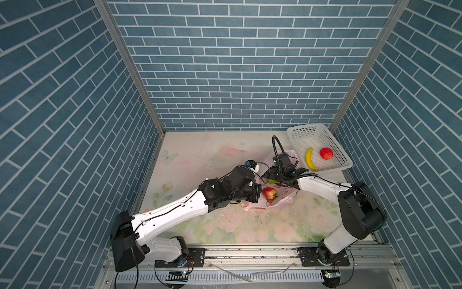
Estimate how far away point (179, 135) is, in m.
1.24
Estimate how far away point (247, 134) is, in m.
1.24
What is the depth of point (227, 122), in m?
1.23
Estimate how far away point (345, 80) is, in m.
0.99
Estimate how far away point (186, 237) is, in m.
0.81
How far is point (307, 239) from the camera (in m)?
0.80
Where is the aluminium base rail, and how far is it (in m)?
(254, 257), 0.766 m
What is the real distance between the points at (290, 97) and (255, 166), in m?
0.60
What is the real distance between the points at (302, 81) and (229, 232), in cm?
87.8
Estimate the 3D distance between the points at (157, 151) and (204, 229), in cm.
64.3
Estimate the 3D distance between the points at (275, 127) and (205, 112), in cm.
49.5
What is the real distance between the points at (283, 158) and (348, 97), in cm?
66.2
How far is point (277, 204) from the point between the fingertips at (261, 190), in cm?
9.0
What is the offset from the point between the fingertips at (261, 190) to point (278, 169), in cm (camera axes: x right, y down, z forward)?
7.2, -8.3, 0.9
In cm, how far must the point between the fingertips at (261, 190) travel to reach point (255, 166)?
11.9
